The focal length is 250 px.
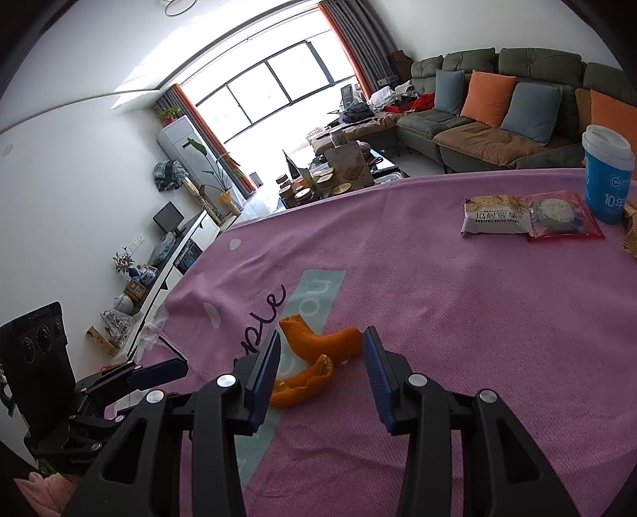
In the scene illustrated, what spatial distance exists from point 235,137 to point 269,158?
766 mm

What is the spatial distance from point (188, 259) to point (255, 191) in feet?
5.827

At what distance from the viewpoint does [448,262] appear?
150mm

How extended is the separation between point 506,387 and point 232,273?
0.282 m

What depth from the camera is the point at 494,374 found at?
0.290 ft

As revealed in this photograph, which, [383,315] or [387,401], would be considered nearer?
[387,401]

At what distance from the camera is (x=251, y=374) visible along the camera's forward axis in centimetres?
8.3

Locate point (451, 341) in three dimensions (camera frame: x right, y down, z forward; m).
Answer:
(0.069, 0.035, 0.113)

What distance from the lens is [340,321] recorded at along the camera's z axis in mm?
161

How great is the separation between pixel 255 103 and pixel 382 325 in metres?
4.601

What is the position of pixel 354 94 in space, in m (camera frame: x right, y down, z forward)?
(0.423, -2.229, 2.416)

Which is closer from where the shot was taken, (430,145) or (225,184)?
(430,145)

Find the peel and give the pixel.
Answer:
(314, 358)

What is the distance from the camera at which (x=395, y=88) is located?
2116 millimetres

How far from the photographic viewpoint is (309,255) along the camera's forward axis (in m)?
0.236

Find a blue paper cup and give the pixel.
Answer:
(607,175)

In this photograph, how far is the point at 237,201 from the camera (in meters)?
3.033

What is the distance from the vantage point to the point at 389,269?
0.175 m

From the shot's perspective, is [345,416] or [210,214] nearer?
[345,416]
